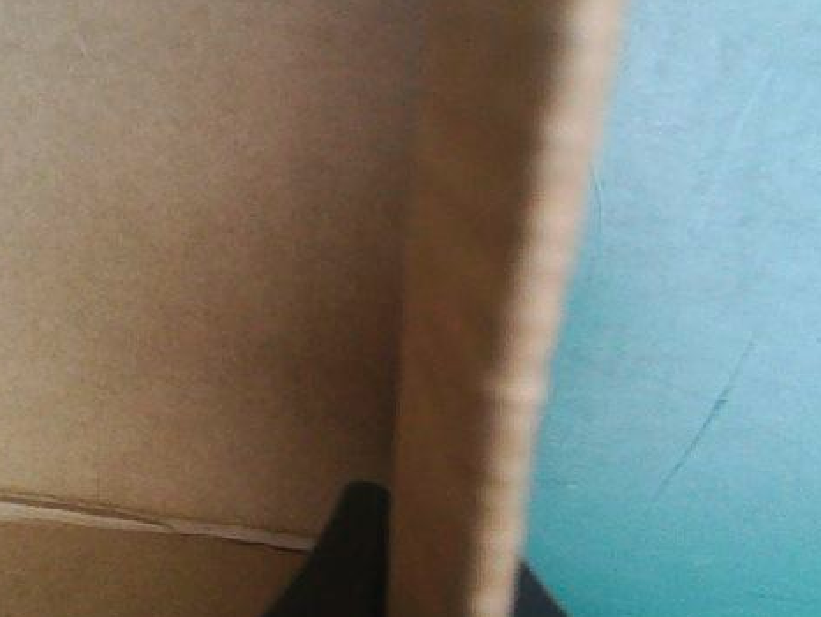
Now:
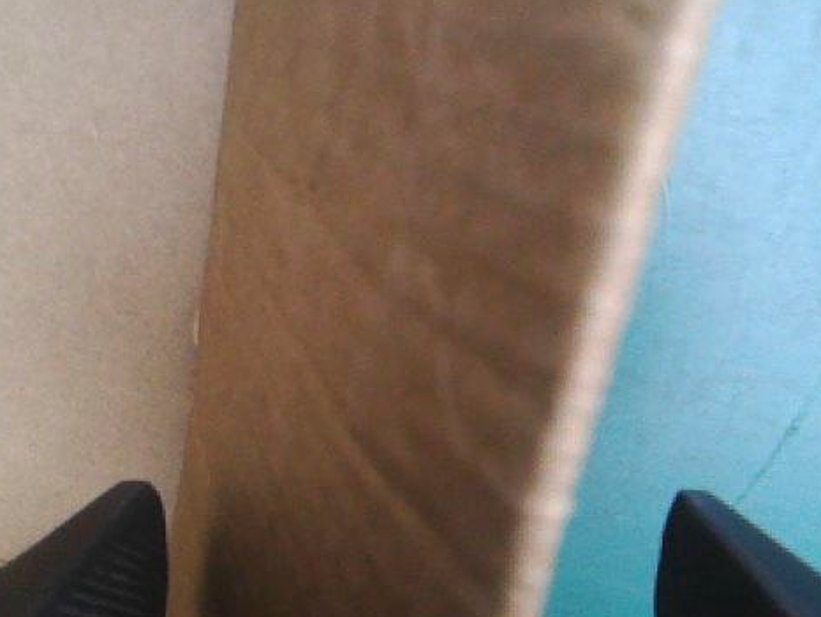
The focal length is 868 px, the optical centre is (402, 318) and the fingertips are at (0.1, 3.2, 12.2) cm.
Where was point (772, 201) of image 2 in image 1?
[692, 199]
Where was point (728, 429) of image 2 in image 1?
[663, 402]
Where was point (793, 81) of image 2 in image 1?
[706, 96]
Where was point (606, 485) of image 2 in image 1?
[559, 456]
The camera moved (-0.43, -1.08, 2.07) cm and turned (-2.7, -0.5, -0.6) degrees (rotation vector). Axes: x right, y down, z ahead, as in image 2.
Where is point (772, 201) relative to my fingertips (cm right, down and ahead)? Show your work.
In image 1: (692, 199)
Lens distortion: small
With the camera's turn undone = (692, 199) rotated by (2.7, 0.5, 0.6) degrees = (704, 160)
Parallax in x = 704 - 772 = -68 px
Pixels from centre = 704 - 402 = 302 px
Depth = (focal length * move right - pixels from centre * move ahead) / parallax = (868 * (-0.43) - 302 * 2.07) / (-68) = (-373.24 - 625.14) / (-68) = -998.38 / (-68) = 14.7 cm
Right of the camera = (x - centre x) * depth / focal length = (772 - 402) * 14.7 / 868 = 6.3 cm
Down from the camera = (y - centre y) * depth / focal length = (201 - 318) * 14.7 / 868 = -2.0 cm
Offset = (right, down, depth) - fingertips = (6.3, -2.0, 14.7) - (0.1, 3.2, 12.2) = (6.2, -5.2, 2.5) cm
Would the fingertips close on that exact spot? no
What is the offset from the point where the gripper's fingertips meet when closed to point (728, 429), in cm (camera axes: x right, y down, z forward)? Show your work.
In image 1: (663, 402)
Lens distortion: small
With the camera's turn undone = (663, 402) rotated by (2.7, 0.5, 0.6) degrees = (670, 364)
Parallax in y = 364 - 429 = -65 px
Pixels from centre = 364 - 318 = 46 px
Depth = (focal length * move down - pixels from centre * move ahead) / parallax = (868 * (-1.08) - 46 * 2.07) / (-65) = (-937.44 - 95.22) / (-65) = -1032.66 / (-65) = 15.9 cm
Right of the camera = (x - centre x) * depth / focal length = (728 - 402) * 15.9 / 868 = 6.0 cm
Down from the camera = (y - centre y) * depth / focal length = (429 - 318) * 15.9 / 868 = 2.0 cm
Offset = (right, down, depth) - fingertips = (6.0, 2.0, 15.9) - (0.1, 3.2, 12.2) = (5.9, -1.2, 3.7) cm
Would the fingertips close on that exact spot? no
